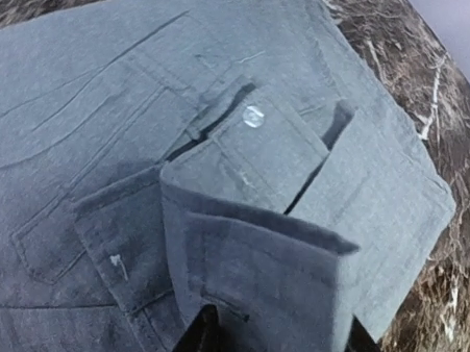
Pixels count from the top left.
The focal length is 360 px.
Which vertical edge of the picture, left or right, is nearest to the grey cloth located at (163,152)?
left

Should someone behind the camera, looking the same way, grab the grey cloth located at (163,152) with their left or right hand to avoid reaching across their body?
left

